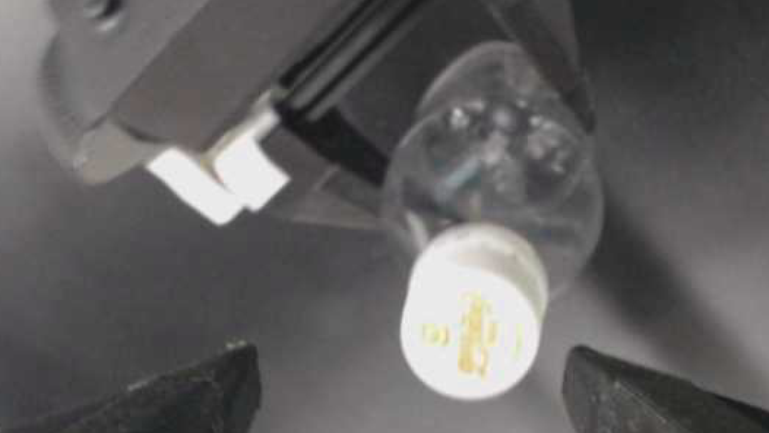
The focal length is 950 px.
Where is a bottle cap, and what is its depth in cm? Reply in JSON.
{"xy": [477, 287], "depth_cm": 20.4}
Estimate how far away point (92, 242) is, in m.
0.440
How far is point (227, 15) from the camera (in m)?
0.177
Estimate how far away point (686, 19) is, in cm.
35.9
